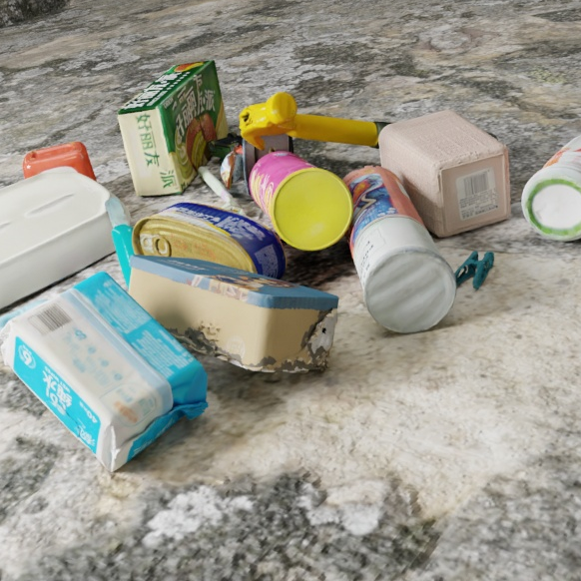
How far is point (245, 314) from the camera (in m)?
0.683
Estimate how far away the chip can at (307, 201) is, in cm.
88.1
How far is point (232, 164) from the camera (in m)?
1.067
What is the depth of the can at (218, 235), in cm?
83.5
